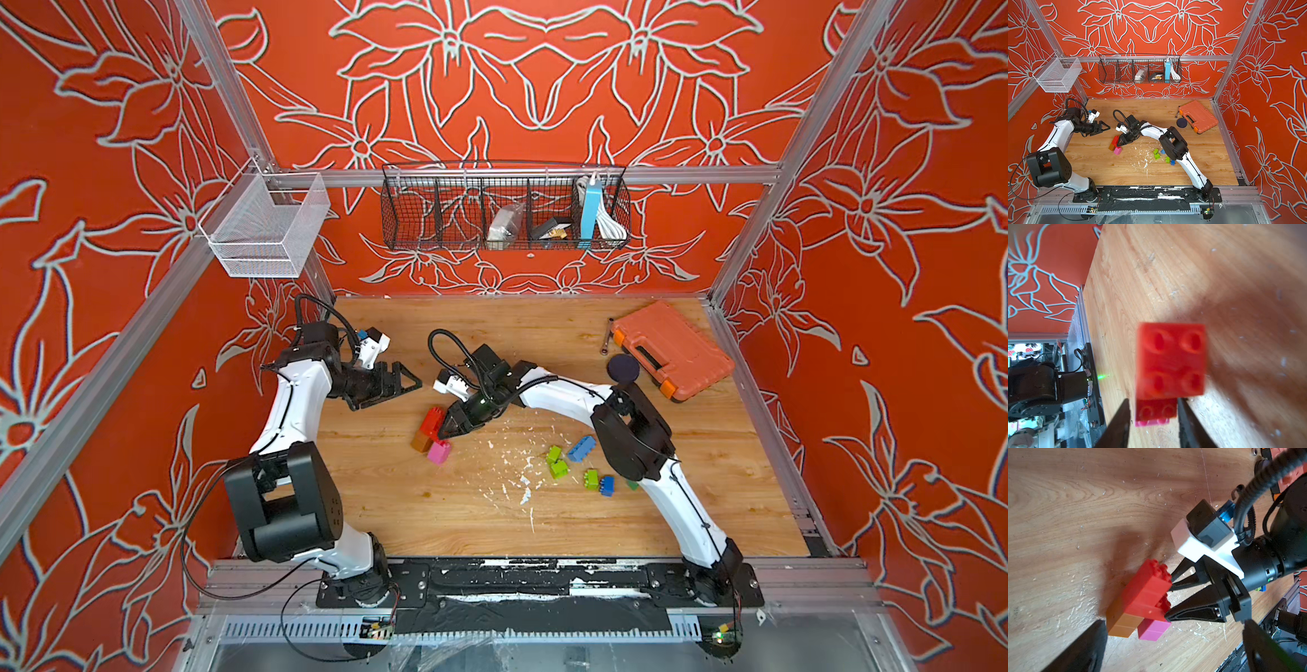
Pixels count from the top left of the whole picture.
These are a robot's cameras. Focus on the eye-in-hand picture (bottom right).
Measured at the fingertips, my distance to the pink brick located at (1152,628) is 15 centimeters.
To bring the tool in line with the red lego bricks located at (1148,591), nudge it left.
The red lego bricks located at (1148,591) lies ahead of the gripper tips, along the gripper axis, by 8 centimeters.
